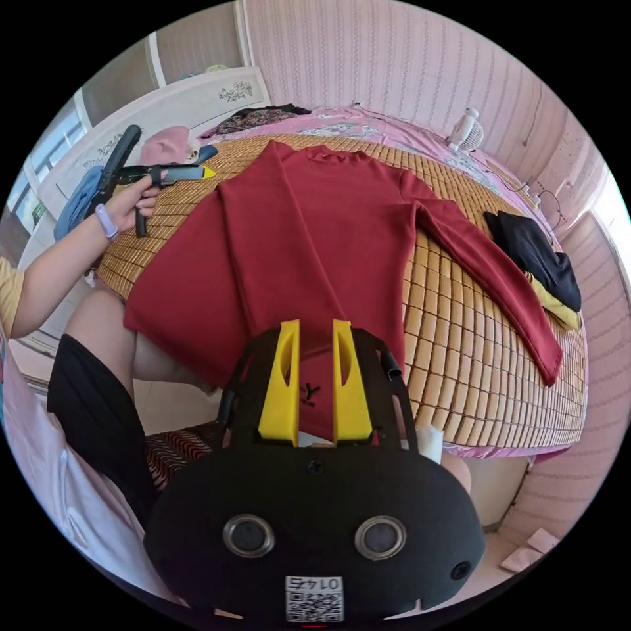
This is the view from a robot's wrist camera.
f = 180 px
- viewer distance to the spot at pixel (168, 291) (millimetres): 220
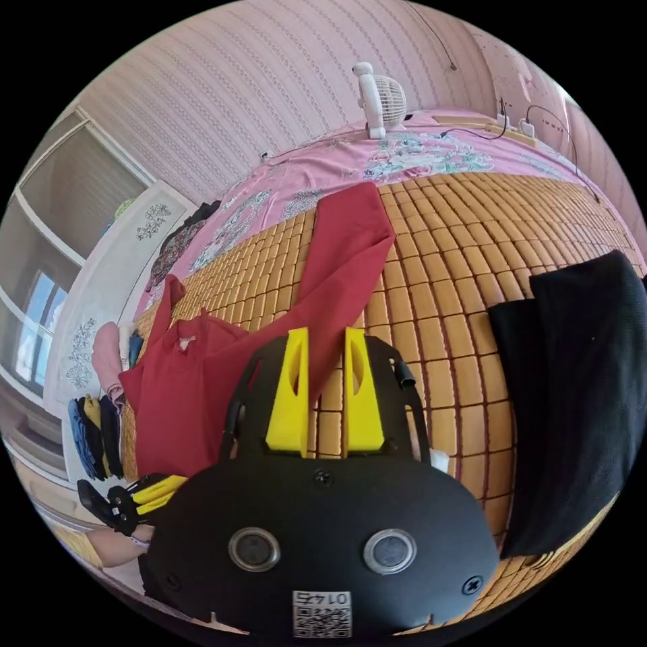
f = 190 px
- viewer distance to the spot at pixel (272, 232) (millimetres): 349
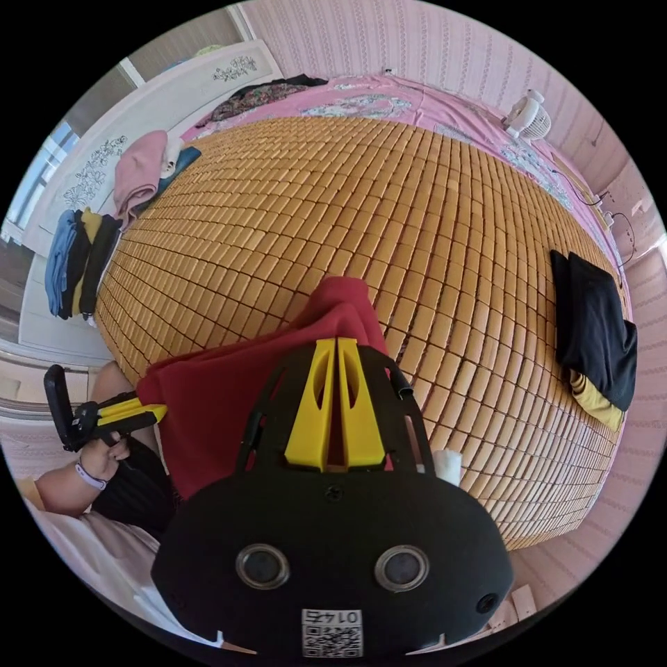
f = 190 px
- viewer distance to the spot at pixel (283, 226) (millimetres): 257
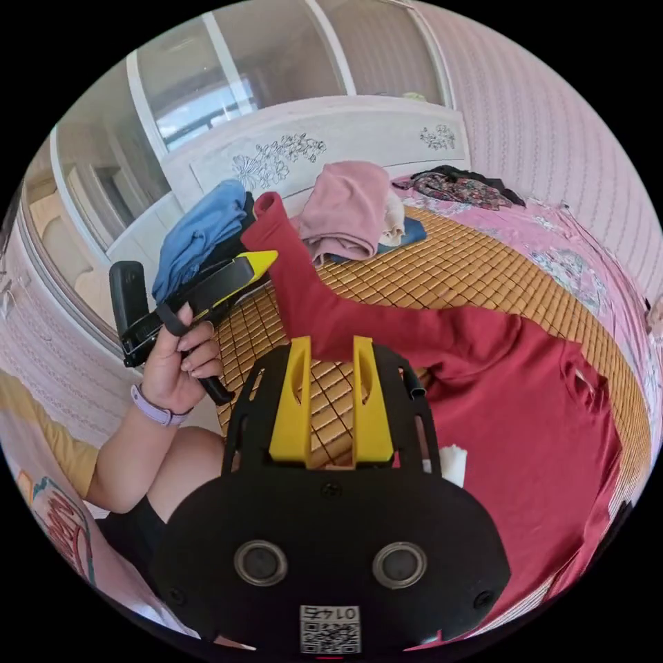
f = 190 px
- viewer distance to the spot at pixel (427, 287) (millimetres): 347
